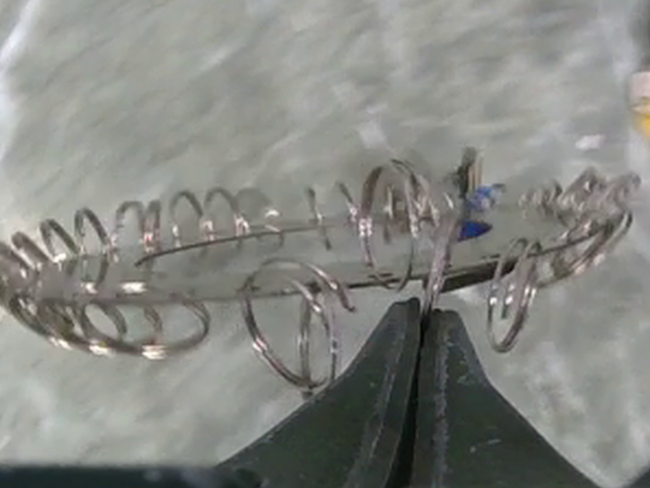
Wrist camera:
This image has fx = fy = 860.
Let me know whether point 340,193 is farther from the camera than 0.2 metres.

yes

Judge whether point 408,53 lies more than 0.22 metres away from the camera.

yes

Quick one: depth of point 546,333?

0.356 metres

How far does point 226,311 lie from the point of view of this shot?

0.331 metres

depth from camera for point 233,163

0.337 metres

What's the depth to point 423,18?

0.357 metres

